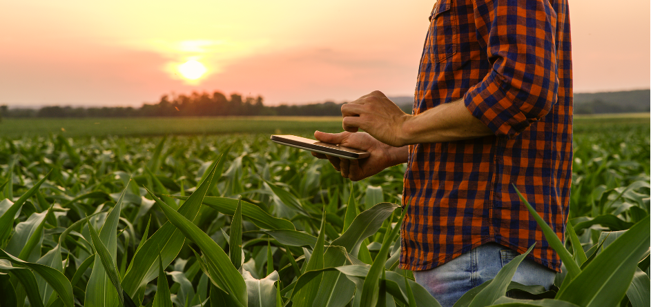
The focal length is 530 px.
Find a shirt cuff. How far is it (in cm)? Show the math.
Location: (496, 107)
Edge pixels: (475, 85), (519, 132)
Size in pixels = sqrt((519 - 475)^2 + (132 - 85)^2) = 64 px
Actual size: about 10.9 cm
Distance = focal length * actual size / size in pixels = 530 * 10.9 / 64 = 90.3 cm
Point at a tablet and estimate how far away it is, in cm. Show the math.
Location: (319, 147)
Edge pixels: (271, 137), (368, 156)
Size in pixels = sqrt((368 - 271)^2 + (156 - 137)^2) = 99 px
Actual size: about 21.0 cm
Distance = focal length * actual size / size in pixels = 530 * 21.0 / 99 = 112.4 cm
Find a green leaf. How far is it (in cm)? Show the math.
Location: (162, 243)
Edge pixels: (128, 293), (223, 159)
Size in pixels = sqrt((223 - 128)^2 + (293 - 159)^2) = 164 px
Actual size: about 30.3 cm
Distance = focal length * actual size / size in pixels = 530 * 30.3 / 164 = 97.9 cm
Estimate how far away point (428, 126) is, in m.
0.974
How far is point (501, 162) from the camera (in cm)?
101.1
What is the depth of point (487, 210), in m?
1.015
